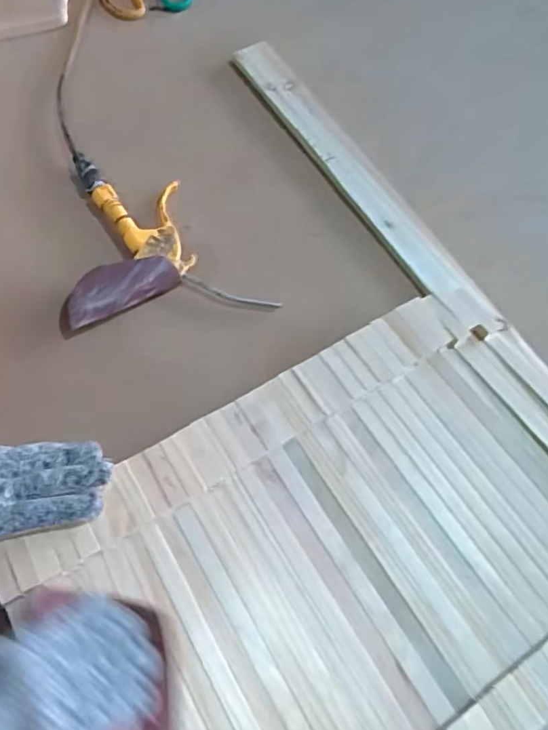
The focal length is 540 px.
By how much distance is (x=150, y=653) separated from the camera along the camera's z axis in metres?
0.376

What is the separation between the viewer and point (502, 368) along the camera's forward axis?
0.538m

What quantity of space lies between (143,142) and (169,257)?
0.176 metres

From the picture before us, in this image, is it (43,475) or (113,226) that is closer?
(43,475)

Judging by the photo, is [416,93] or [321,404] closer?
[321,404]

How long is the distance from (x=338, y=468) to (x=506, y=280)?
31.9cm

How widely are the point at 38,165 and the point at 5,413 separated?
28.9 centimetres

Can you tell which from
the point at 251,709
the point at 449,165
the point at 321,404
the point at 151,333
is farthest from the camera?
the point at 449,165

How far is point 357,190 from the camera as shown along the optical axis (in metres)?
0.647

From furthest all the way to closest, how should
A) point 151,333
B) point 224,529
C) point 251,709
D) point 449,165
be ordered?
point 449,165
point 151,333
point 224,529
point 251,709

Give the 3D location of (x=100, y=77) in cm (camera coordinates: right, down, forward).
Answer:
(-22.1, -36.5, 65.2)

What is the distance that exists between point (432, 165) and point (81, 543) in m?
0.580

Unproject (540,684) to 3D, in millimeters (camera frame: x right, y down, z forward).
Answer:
(177, 217, 409)

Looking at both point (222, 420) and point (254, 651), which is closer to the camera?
point (254, 651)

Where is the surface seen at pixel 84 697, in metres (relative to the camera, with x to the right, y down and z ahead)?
(-0.117, 0.203, 0.330)

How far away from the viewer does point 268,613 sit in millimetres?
412

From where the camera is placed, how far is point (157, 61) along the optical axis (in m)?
0.678

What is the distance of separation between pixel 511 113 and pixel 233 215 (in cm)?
40.3

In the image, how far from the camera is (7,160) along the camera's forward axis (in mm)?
564

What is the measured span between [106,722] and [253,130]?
60.4 cm

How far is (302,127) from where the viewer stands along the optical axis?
66.4 centimetres

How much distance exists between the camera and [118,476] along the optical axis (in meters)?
0.419

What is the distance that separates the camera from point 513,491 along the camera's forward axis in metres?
0.485
